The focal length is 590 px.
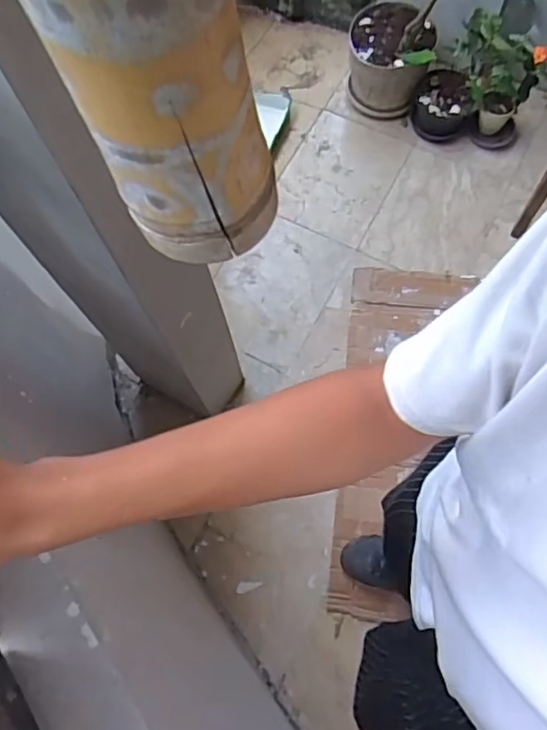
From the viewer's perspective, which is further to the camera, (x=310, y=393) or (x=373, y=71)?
(x=373, y=71)

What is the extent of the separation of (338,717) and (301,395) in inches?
44.09

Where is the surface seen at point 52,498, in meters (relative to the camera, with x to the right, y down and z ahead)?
(-0.111, 0.066, 0.310)

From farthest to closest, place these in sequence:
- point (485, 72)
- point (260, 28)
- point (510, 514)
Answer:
point (260, 28), point (485, 72), point (510, 514)

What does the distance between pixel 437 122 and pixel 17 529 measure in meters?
1.663

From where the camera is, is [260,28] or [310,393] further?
[260,28]

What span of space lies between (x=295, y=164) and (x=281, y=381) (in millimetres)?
677

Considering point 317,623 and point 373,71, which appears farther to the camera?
point 373,71

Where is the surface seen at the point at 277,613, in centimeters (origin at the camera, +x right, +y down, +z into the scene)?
(1.1, 53.7, 134.5)

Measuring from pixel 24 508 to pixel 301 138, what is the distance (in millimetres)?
1674

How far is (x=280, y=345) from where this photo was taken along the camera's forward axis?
1552 millimetres

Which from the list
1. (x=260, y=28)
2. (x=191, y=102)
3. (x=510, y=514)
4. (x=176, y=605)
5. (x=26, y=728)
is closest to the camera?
(x=191, y=102)

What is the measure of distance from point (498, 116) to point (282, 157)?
2.080 feet

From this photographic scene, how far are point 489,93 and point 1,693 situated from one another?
5.477 ft

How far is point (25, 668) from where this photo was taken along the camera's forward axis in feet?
1.991

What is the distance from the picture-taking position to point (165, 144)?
0.184m

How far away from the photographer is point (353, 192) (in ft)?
5.484

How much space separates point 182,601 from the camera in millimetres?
1326

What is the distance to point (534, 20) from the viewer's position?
1559mm

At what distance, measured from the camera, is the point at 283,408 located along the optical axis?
38.1 centimetres

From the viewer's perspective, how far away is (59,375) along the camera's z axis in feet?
4.212

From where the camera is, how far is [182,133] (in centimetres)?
18.1

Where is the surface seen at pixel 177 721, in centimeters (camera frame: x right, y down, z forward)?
(-18.4, 68.3, 121.5)
